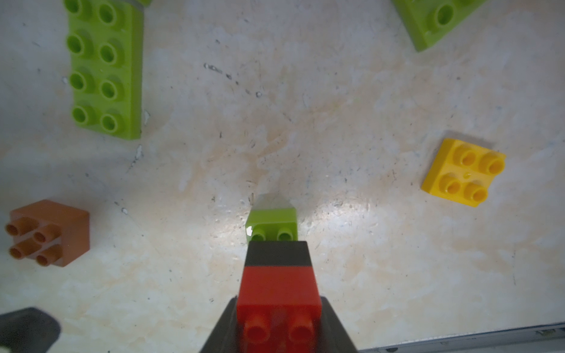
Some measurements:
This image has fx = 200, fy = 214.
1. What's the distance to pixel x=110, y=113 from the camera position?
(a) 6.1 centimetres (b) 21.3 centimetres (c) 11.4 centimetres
c
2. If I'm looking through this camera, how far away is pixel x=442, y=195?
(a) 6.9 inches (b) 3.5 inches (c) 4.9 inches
c
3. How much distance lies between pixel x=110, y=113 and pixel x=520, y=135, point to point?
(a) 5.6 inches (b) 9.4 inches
b
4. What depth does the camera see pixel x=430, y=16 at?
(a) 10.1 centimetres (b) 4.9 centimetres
a
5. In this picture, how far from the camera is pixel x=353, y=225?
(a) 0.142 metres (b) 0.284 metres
a
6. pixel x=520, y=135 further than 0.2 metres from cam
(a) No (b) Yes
a
